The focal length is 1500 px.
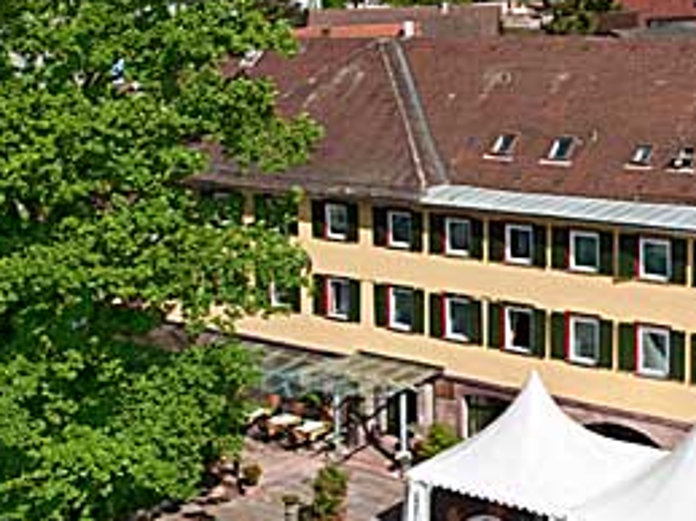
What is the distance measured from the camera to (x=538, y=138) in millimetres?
33739

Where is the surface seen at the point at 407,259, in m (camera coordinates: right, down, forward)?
(1.36, -0.03, 34.38)

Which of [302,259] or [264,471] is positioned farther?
[264,471]

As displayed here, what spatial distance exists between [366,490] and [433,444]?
1756 mm

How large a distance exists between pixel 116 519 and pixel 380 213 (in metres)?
9.08

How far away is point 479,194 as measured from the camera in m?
33.2

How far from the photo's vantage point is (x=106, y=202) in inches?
1034

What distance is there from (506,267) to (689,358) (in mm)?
4802

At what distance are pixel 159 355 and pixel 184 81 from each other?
16.3 ft

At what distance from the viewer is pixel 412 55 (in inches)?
1511

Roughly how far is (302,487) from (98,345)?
345 inches

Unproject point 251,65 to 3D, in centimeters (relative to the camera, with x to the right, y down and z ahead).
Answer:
(-268, -542, 4189)

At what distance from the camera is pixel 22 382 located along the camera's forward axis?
24252 mm

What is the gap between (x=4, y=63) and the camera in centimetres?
2549

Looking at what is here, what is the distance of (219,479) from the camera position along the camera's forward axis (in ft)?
111

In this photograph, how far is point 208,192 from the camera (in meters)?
37.6

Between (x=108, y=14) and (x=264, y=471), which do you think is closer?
(x=108, y=14)

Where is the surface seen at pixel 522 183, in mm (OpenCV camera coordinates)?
(3846, -1684, 32883)

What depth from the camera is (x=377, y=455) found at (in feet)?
114

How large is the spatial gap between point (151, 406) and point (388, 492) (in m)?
8.10
